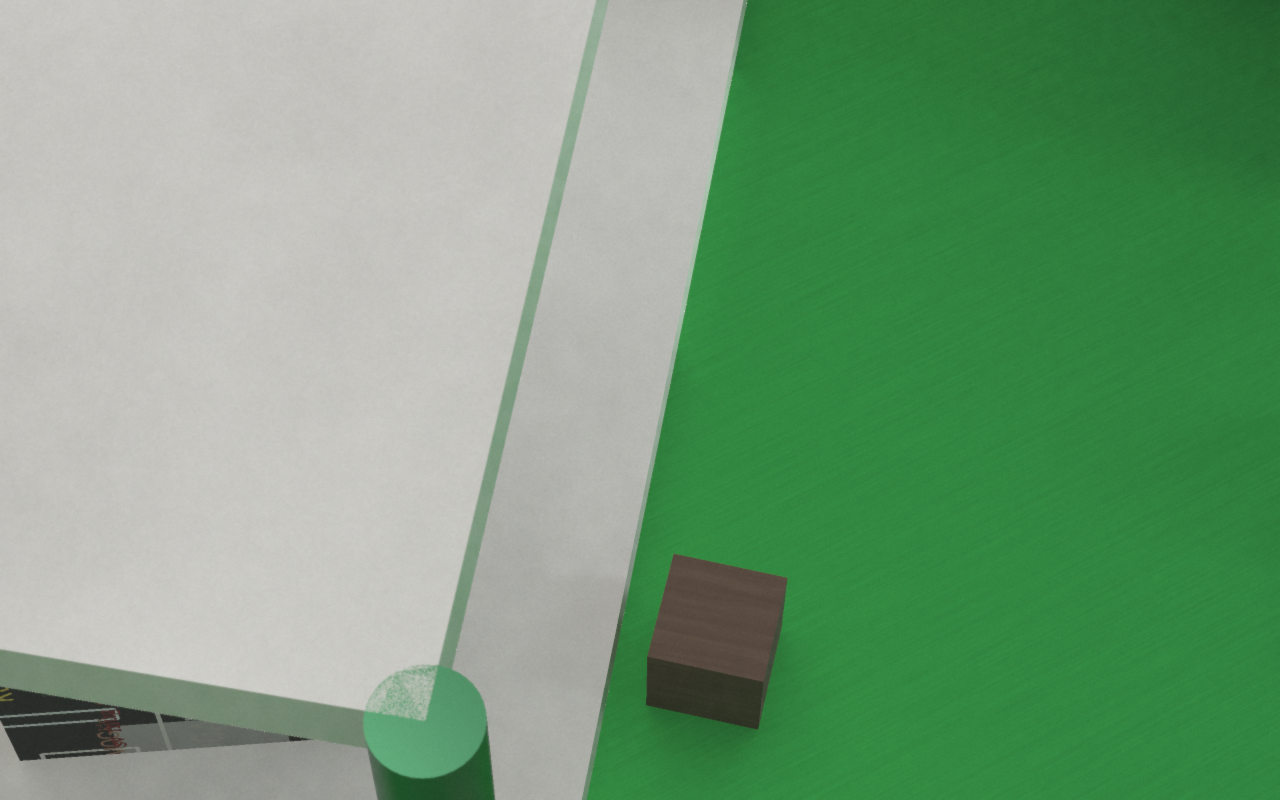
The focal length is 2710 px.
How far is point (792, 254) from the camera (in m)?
0.725
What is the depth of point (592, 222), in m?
0.714
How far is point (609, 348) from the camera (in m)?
0.694
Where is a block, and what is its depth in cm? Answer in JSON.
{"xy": [715, 641], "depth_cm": 63.6}
